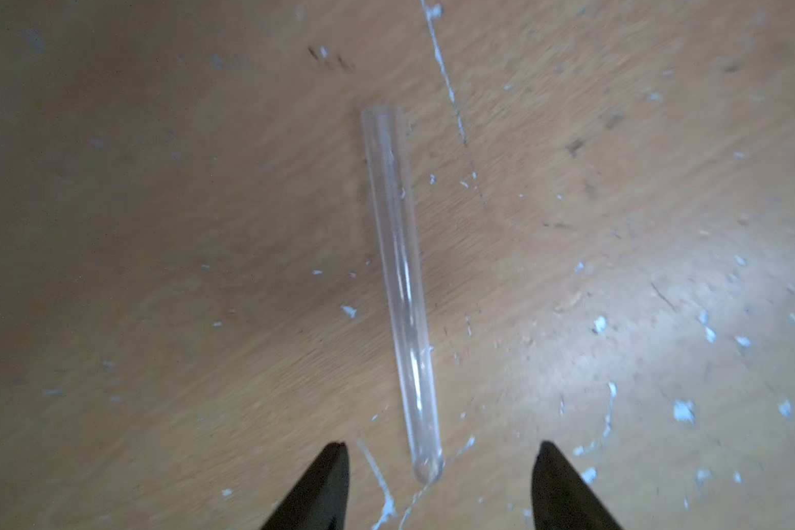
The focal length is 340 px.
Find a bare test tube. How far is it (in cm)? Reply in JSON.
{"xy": [382, 122], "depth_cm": 12.9}
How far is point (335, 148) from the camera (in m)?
0.132
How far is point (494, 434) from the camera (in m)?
0.155
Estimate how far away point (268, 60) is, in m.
0.127
